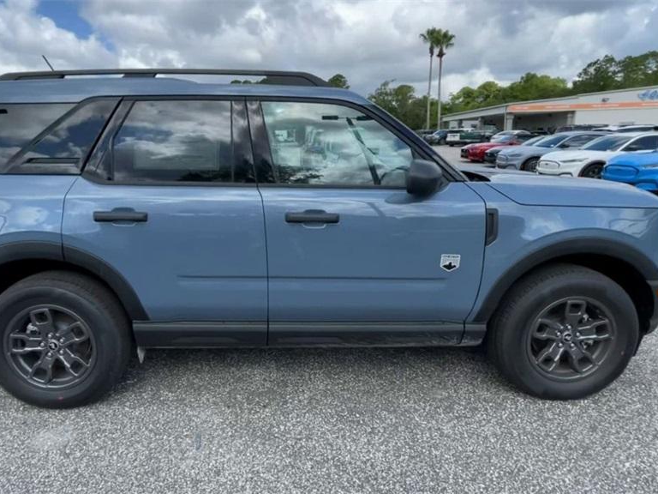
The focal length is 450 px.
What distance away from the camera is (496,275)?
8.49 feet

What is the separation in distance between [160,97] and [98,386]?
1.68m

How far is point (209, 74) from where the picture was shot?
2.73m

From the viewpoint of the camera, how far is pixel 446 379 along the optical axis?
2.98 meters

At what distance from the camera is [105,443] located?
226 centimetres

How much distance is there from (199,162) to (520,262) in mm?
1871

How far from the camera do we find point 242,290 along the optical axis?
8.14 ft

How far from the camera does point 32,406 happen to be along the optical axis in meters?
2.53

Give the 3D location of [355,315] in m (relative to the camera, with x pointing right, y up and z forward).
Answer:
(0.14, -0.39, 2.59)

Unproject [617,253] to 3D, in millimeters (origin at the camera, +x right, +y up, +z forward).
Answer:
(1613, -36, 2668)

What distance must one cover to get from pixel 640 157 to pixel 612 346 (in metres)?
9.61

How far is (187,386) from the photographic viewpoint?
9.14ft

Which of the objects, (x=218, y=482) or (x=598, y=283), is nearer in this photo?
(x=218, y=482)

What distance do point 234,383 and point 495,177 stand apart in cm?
215

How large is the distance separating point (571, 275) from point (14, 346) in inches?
126

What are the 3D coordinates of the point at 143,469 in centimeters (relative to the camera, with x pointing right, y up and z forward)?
(-89, -107, 211)

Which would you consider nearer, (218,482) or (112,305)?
(218,482)

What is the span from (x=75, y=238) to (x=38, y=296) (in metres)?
0.40

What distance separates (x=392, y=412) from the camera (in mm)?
2618

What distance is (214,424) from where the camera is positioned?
2448 mm
